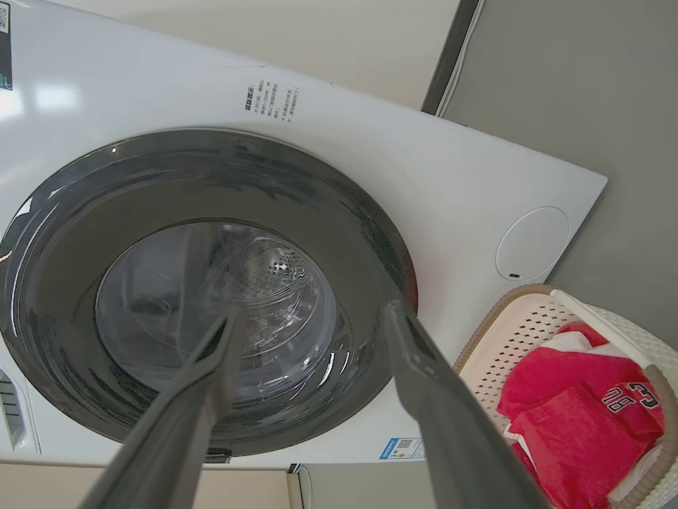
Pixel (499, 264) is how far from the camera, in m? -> 0.557 m
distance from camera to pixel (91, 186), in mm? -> 330 mm
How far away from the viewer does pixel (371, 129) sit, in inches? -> 16.1 in
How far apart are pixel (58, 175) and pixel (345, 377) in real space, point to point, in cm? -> 44.9 cm
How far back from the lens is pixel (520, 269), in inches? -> 22.5 in
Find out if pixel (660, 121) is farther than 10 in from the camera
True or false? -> true
